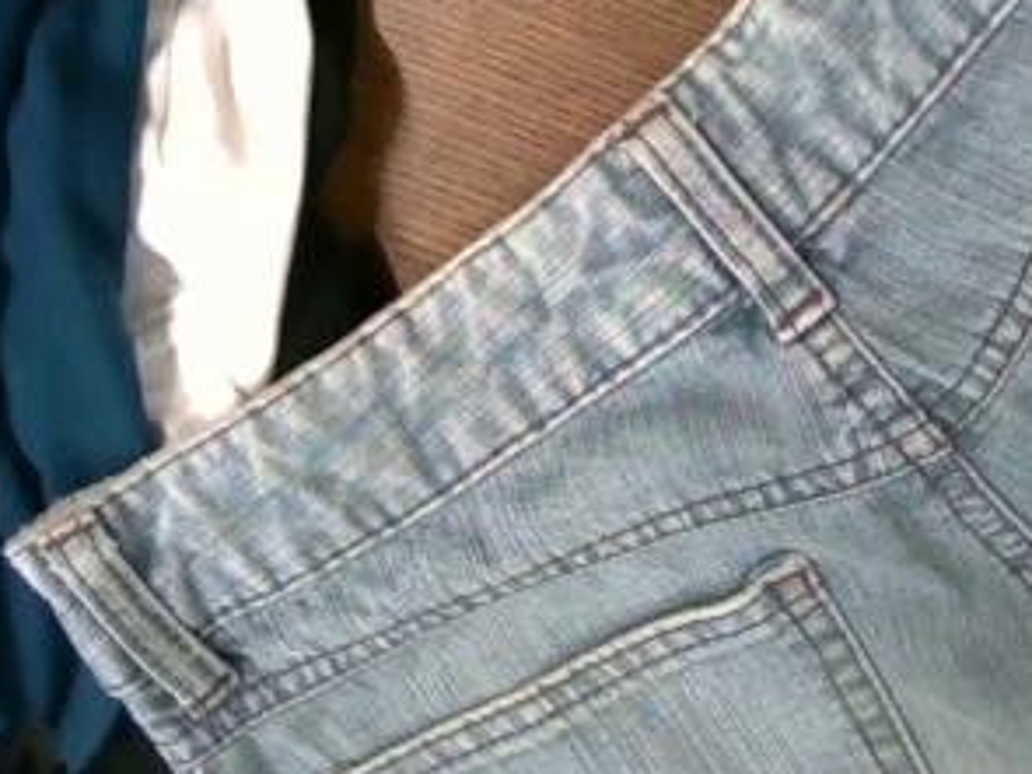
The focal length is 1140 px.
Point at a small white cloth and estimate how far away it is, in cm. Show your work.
Pixel: (225, 22)
Edges: (143, 91), (307, 104)
Size in the image = sqrt((307 - 143)**2 + (104 - 91)**2) = 165 px
True size ~ 3.1 cm
Distance from the camera = focal length * true size / size in the image = 1140 * 3.1 / 165 = 21.4 cm
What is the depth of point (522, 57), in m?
0.23
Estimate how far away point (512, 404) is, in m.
0.25
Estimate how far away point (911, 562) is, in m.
0.25
